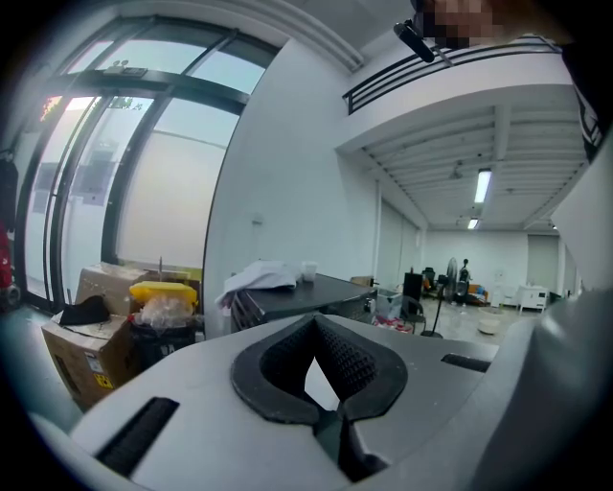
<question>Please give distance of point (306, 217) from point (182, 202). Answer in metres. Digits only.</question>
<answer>1.25</answer>
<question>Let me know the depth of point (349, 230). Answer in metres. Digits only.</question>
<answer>1.97</answer>
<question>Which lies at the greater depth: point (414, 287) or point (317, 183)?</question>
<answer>point (414, 287)</answer>
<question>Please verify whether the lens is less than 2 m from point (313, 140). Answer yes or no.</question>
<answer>Yes.</answer>
